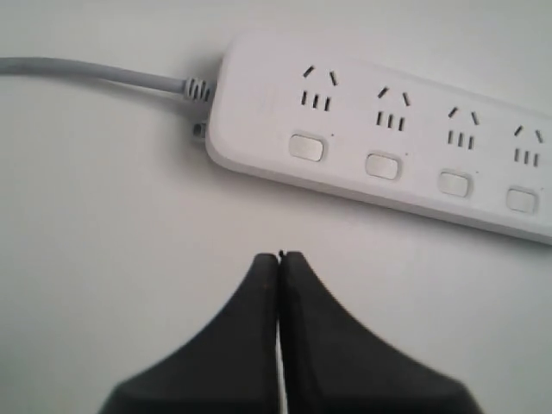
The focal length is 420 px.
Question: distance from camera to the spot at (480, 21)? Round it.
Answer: Roughly 0.27 metres

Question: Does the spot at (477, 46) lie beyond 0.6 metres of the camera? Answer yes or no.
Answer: No

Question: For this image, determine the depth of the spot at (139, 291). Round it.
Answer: Roughly 0.21 metres

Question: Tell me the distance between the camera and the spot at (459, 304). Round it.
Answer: Roughly 0.25 metres

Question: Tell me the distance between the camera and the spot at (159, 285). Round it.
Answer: Roughly 0.22 metres

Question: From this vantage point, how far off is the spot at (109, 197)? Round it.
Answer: Roughly 0.22 metres

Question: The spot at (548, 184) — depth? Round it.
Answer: Roughly 0.24 metres

